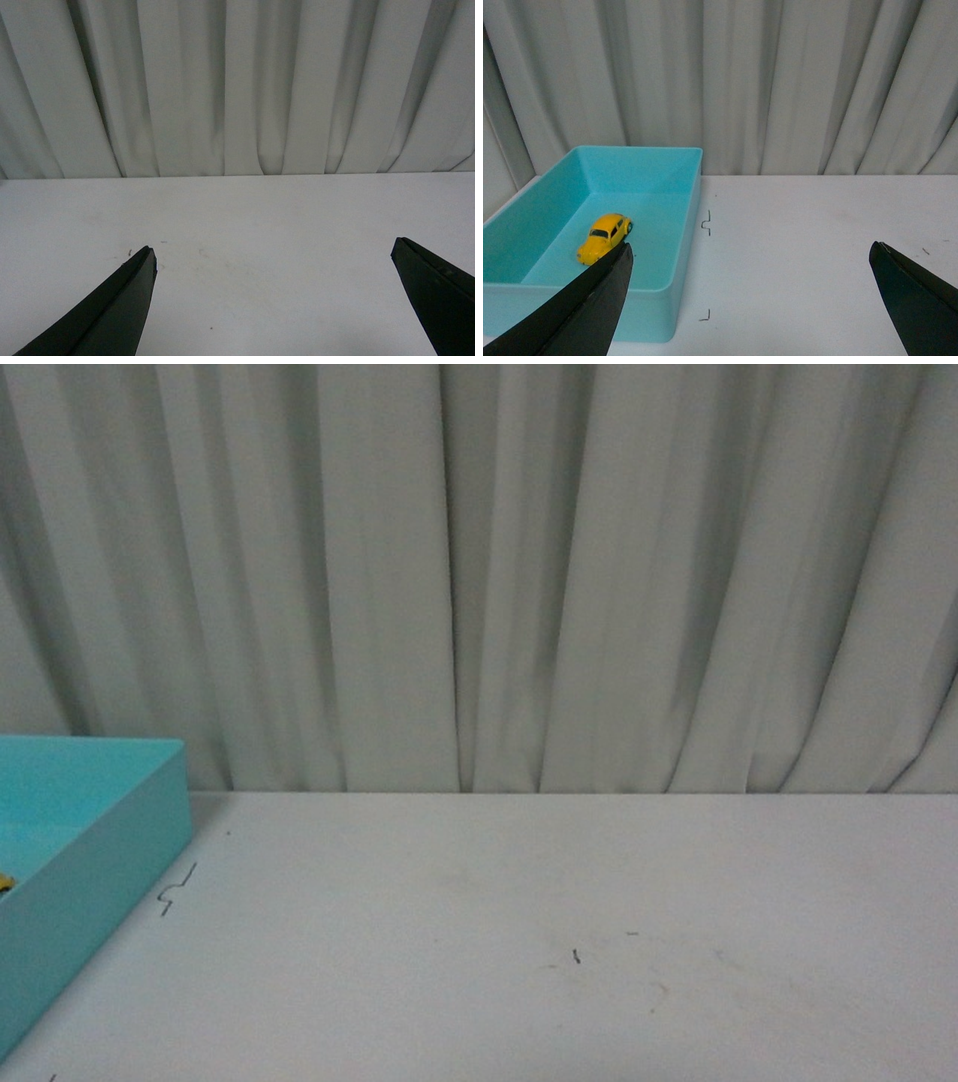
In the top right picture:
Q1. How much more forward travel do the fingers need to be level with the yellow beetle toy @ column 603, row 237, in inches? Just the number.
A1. 9.5

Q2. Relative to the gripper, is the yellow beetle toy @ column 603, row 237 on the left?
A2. yes

